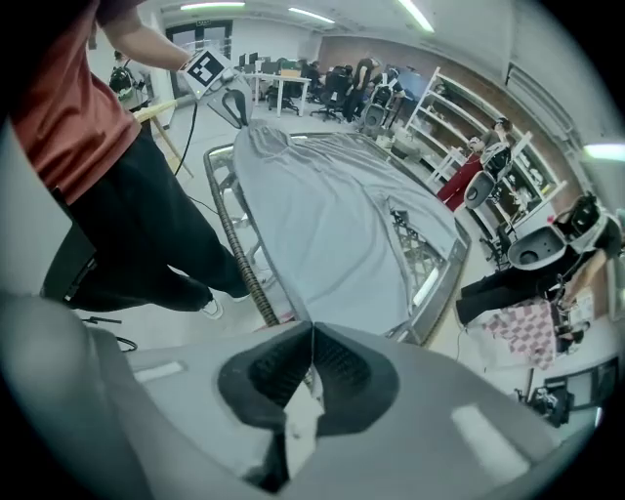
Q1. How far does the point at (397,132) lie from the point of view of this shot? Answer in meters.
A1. Roughly 2.214 m from the viewpoint.

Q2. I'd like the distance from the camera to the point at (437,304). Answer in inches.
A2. The point at (437,304) sits about 9.7 in away.

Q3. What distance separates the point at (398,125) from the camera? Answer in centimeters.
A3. 277.8 cm.

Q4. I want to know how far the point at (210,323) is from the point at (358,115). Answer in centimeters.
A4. roughly 439.8 cm

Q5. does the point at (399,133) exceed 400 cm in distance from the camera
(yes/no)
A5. No

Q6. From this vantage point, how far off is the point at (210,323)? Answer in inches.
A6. 29.1 in.

